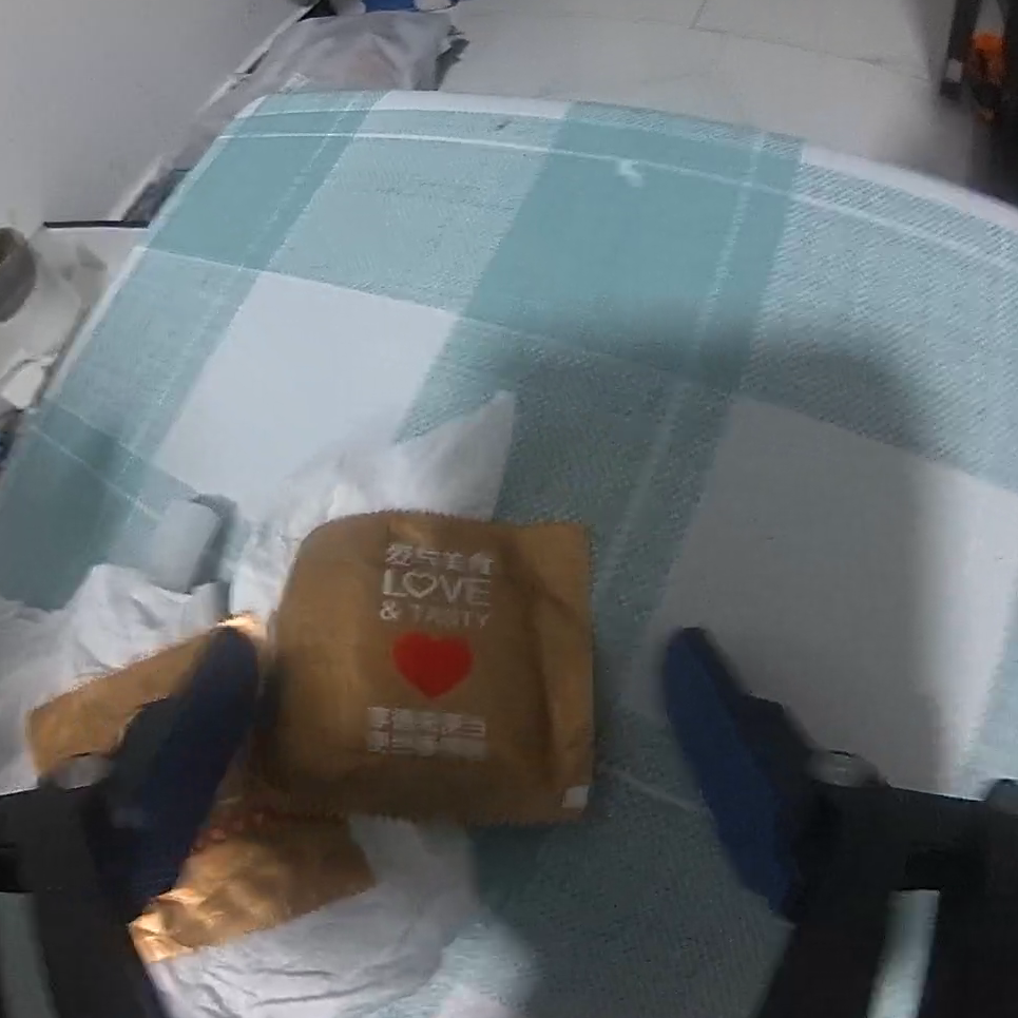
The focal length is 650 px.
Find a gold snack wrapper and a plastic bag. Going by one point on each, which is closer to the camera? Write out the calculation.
Gold snack wrapper: pixel (431, 642), depth ≈ 11.5 cm
Plastic bag: pixel (361, 47), depth ≈ 78.3 cm
Comparison: 11.5 < 78.3
Closer: gold snack wrapper
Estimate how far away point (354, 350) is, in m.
0.169
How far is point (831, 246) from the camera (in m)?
0.134
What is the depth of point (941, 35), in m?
0.637
